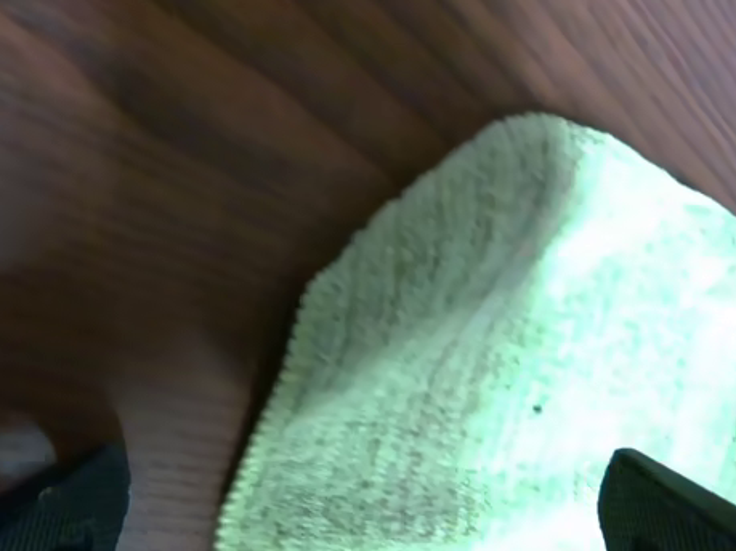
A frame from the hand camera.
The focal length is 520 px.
Straight-line range from the fingertips to the yellow-green cloth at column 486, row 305: 2.5 inches.
